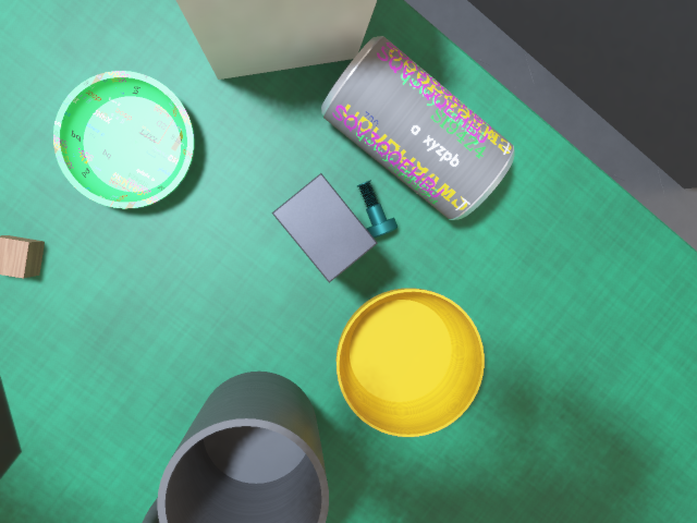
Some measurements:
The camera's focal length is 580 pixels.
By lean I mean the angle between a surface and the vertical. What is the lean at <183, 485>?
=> 1 degree
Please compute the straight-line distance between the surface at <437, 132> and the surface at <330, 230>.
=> 11.1 cm
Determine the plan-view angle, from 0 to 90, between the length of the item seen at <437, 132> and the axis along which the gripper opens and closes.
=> 38 degrees
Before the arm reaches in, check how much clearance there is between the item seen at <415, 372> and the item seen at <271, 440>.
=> 2.5 cm
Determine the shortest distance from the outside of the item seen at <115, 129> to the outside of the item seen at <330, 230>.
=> 6.8 cm
